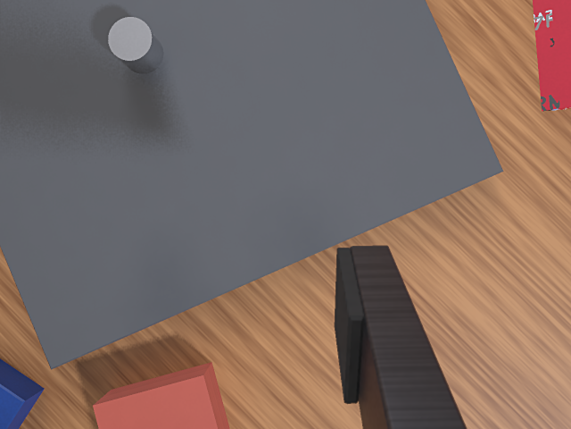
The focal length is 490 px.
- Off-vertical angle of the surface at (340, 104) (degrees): 90
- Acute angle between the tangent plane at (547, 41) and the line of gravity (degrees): 61
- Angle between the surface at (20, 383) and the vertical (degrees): 0
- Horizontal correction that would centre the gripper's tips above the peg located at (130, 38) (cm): 7
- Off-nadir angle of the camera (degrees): 2
